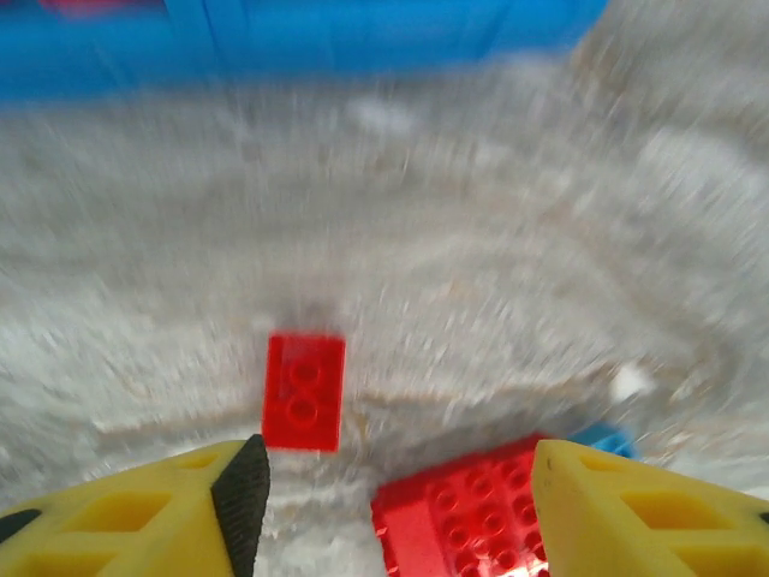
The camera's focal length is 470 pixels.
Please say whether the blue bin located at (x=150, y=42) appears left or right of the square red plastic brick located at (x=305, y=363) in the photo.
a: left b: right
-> a: left
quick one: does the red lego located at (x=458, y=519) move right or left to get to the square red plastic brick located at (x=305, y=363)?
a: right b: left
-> b: left
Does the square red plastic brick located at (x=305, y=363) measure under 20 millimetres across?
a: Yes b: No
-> b: No
